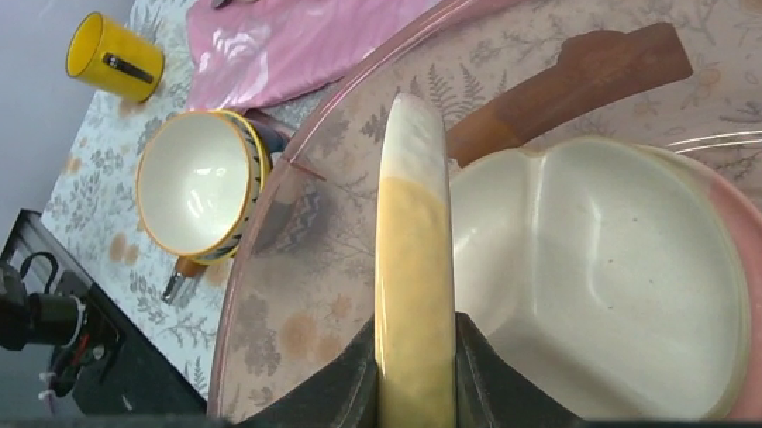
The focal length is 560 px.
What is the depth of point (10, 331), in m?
0.610
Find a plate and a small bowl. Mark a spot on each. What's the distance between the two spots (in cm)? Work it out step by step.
Plate: at (599, 276), depth ≈ 27.1 cm
Small bowl: at (202, 164), depth ≈ 43.7 cm
Gap in the image plane ≈ 27.5 cm
Depth gap = 43.7 − 27.1 = 16.6 cm
Distance = √(gap in the image plane² + depth gap²) = √(27.5² + 16.6²) = 32.1 cm
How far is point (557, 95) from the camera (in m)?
0.313
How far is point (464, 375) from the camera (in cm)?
9.9
